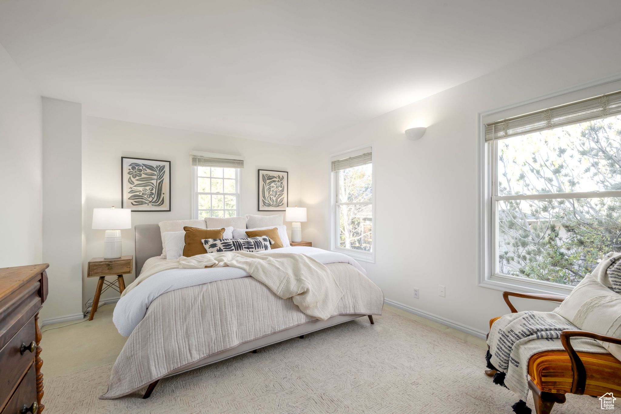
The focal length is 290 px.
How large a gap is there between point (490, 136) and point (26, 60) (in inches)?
159

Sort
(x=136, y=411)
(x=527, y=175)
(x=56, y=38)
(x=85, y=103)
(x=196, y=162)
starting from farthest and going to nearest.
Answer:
(x=196, y=162) > (x=85, y=103) > (x=527, y=175) > (x=56, y=38) > (x=136, y=411)

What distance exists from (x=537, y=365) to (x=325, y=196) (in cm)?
350

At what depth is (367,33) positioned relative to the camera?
202cm

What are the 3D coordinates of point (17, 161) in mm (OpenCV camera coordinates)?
(-2451, -378, 2395)

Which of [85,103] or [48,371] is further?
[85,103]

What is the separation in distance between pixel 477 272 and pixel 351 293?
1193 mm

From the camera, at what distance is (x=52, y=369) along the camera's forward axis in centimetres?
216

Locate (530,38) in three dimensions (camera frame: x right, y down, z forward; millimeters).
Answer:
(1616, -1234, 2104)

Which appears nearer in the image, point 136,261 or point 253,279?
point 253,279

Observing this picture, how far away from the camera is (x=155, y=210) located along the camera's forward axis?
3.97m

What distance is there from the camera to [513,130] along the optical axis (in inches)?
99.6

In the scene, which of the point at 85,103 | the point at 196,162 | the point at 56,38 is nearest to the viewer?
the point at 56,38

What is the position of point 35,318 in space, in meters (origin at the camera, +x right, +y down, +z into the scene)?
(-1.05, 0.43, 1.10)

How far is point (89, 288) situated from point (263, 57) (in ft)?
11.4

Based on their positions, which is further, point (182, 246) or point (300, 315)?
point (182, 246)

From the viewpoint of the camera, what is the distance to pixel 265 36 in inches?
79.8

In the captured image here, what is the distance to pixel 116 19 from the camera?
1.84 meters

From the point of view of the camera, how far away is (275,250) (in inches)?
131

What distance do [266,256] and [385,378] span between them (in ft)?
4.64

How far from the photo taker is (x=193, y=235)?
3.37m

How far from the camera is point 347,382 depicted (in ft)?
6.61

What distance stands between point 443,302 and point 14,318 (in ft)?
10.5
